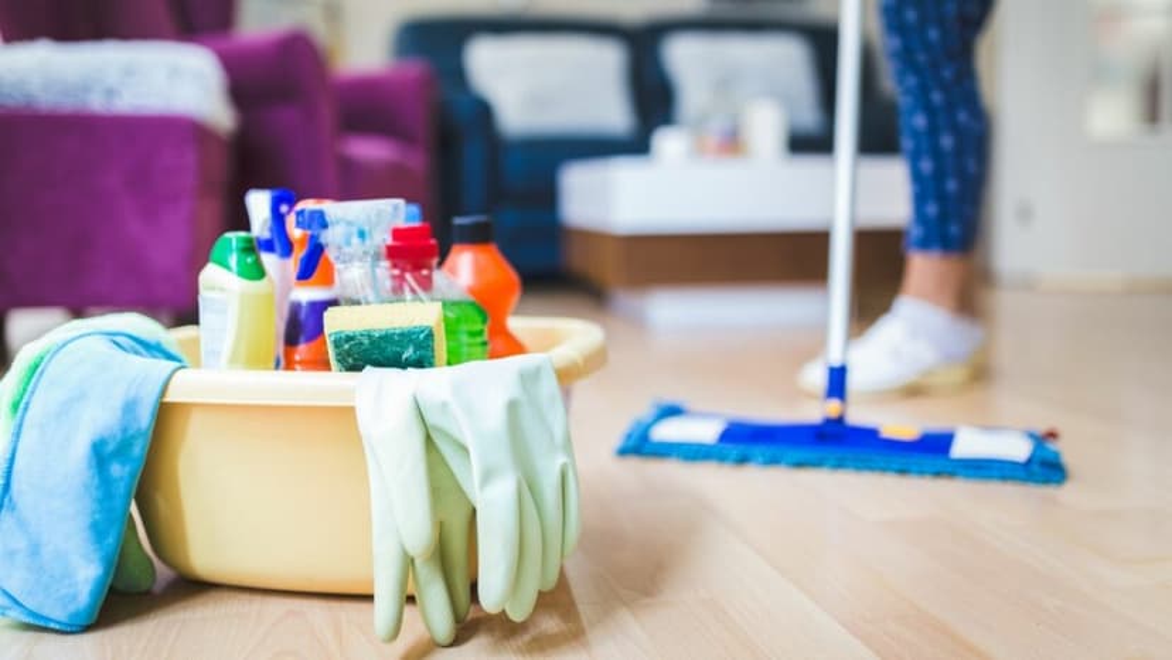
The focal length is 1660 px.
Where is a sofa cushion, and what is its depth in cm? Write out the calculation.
Location: (554, 82)
Endpoints: (464, 65), (632, 98)
Size in pixels = √((632 − 464)² + (98 − 65)²) = 171 px
Real size ≈ 45.1 cm
Distance = focal length × real size / size in pixels = 1660 × 45.1 / 171 = 437.8 cm
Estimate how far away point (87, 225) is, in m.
2.224
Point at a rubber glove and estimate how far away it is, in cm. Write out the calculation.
Location: (412, 510)
Endpoints: (384, 371), (438, 643)
Size in pixels = √((438 − 384)² + (643 − 371)²) = 277 px
Real size ≈ 20.6 cm
Distance = focal length × real size / size in pixels = 1660 × 20.6 / 277 = 123.5 cm
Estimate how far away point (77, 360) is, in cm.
130.5
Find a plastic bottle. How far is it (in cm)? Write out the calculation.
Location: (273, 247)
Endpoints: (268, 189), (279, 367)
Size in pixels = √((279 − 268)² + (367 − 189)²) = 178 px
Real size ≈ 15.7 cm
Distance = focal length × real size / size in pixels = 1660 × 15.7 / 178 = 146.4 cm
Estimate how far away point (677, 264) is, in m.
3.061
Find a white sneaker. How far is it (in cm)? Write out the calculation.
Location: (902, 359)
Endpoints: (799, 374), (981, 347)
Size in pixels = √((981 − 799)² + (374 − 347)²) = 184 px
Real size ≈ 24.2 cm
Distance = focal length × real size / size in pixels = 1660 × 24.2 / 184 = 218.3 cm
